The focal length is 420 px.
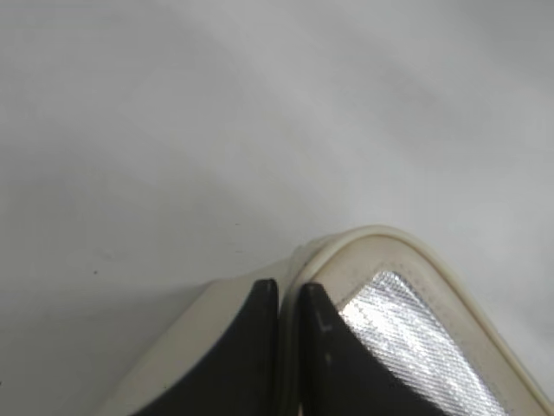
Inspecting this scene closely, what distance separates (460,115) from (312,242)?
0.612 feet

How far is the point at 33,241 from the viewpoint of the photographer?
220mm

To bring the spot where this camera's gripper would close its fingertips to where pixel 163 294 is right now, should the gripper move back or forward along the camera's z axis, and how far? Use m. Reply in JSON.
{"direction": "forward", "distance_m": 0.118}

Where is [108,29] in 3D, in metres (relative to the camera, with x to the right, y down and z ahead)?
(-0.103, -0.101, 0.263)

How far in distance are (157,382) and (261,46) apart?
0.737ft

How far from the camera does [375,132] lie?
32.5 centimetres

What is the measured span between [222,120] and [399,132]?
143 millimetres

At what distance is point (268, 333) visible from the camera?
8.9 cm

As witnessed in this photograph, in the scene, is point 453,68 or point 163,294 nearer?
point 163,294

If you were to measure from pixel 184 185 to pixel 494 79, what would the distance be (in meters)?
0.307

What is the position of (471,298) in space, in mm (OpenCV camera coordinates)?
(145, 78, 321)

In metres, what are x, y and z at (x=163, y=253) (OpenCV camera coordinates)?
(-0.065, 0.034, 0.243)

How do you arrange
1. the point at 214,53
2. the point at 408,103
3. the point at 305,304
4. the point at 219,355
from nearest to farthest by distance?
the point at 219,355
the point at 305,304
the point at 214,53
the point at 408,103

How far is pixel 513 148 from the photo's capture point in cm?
38.2

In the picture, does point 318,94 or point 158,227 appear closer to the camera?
point 158,227

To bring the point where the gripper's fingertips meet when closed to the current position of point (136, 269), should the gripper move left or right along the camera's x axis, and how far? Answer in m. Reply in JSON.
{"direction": "left", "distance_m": 0.080}

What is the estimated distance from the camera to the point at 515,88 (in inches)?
15.90

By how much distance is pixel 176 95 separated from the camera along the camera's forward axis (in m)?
0.269

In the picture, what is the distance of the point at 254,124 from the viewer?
11.28 inches

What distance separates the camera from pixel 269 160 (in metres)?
0.284

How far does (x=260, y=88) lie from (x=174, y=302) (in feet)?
0.498

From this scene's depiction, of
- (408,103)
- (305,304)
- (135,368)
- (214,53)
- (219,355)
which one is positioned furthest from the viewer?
(408,103)

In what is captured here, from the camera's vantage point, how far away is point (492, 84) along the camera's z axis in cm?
39.2

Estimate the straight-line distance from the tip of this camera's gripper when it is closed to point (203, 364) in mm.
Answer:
46

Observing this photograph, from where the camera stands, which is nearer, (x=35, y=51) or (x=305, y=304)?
(x=305, y=304)

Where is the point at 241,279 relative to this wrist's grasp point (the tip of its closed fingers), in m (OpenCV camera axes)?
(-0.024, 0.016, 0.137)

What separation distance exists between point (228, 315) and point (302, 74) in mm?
176
